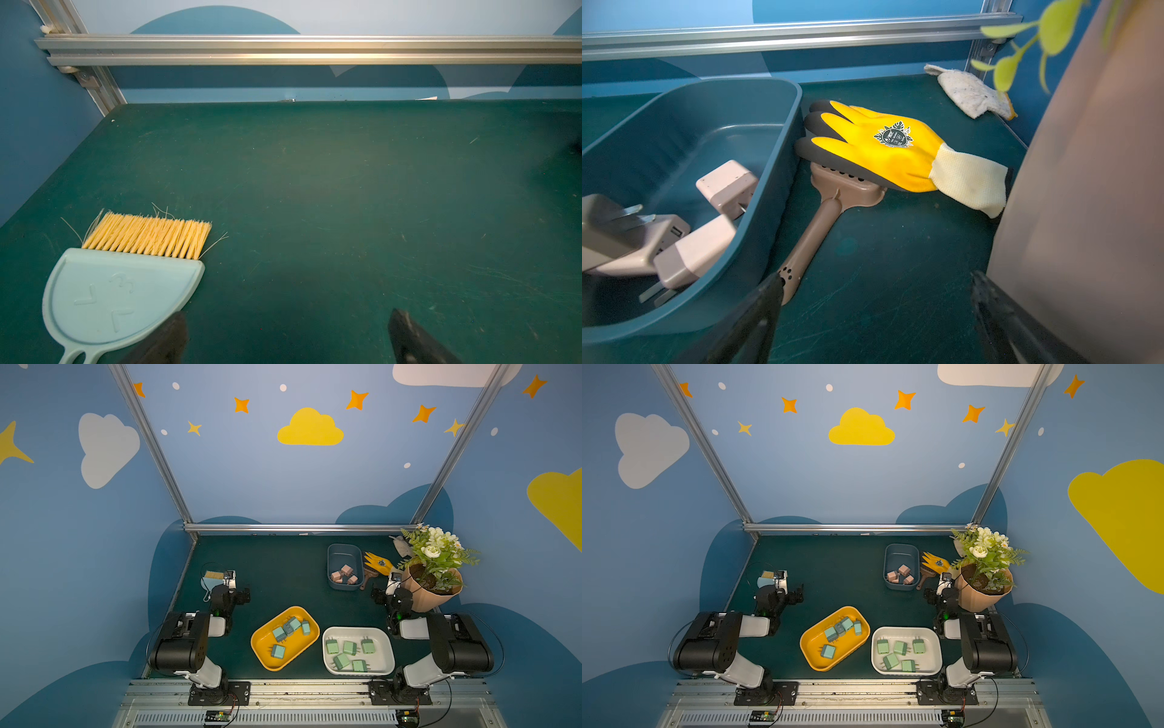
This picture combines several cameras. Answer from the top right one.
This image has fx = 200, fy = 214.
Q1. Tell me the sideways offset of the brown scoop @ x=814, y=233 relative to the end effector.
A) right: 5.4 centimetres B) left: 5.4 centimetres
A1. B

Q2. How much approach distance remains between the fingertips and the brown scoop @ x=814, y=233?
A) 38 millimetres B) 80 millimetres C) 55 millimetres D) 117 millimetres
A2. B

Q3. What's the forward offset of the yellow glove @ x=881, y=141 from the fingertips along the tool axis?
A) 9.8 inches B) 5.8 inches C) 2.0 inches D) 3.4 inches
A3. B

